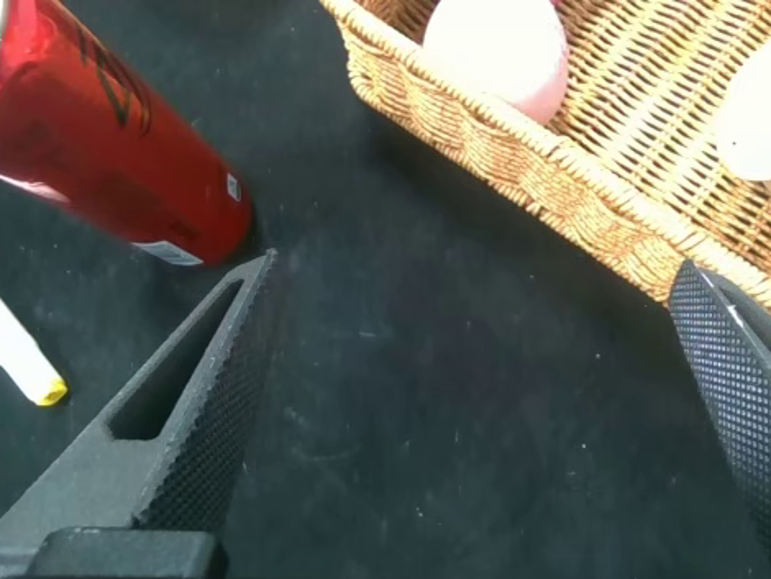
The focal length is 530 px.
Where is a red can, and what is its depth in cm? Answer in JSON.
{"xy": [35, 105], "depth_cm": 14.0}
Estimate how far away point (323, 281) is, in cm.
25.7
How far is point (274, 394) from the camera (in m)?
0.25
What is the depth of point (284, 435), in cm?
24.2
